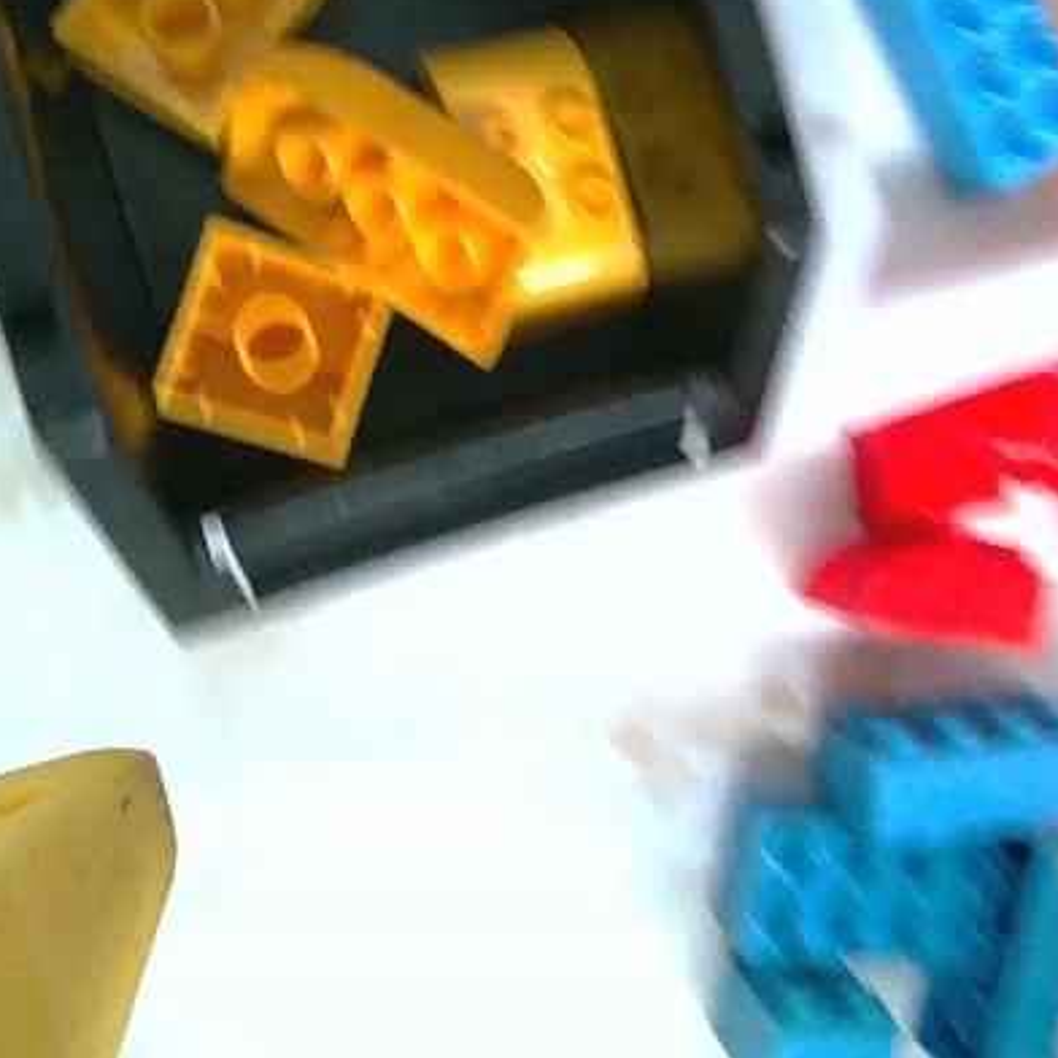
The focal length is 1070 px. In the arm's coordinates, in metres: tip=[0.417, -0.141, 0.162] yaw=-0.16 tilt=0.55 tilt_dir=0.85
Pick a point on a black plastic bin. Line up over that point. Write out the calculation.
Black plastic bin: at (457, 476)
Spot straight below the gripper: (411, 583)
Offset right in the picture ≈ 0.003 m
Offset up in the picture ≈ 0.025 m
Picture right, in the arm's axes = (cos(yaw), sin(yaw)) = (cos(-0.16), sin(-0.16)) = (0.987, -0.159)
Picture up, in the arm's axes = (-sin(yaw), cos(yaw)) = (0.159, 0.987)
Move = offset right × picture right + offset up × picture up = 0.003 × (0.987, -0.159) + 0.025 × (0.159, 0.987) = (0.007, 0.024) m
Target = tip + move = (0.417, -0.141) + (0.007, 0.024) = (0.424, -0.117) m
Distance to move = √(0.007² + 0.024²) = 0.025 m
Lined up before moving (within 0.02 m)? 0.025 ≥ 0.02, so no
